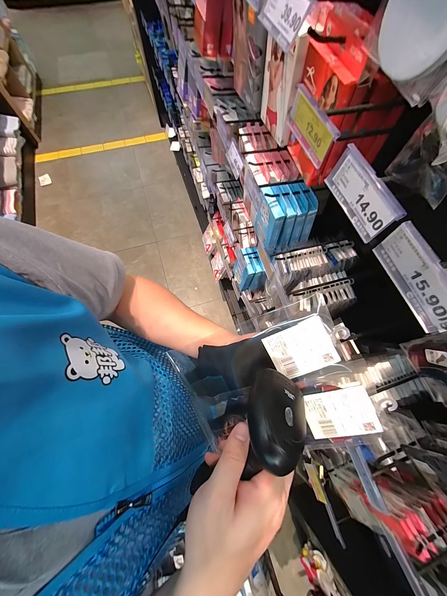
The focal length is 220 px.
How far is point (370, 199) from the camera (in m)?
0.236
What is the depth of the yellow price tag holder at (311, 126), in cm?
28.5
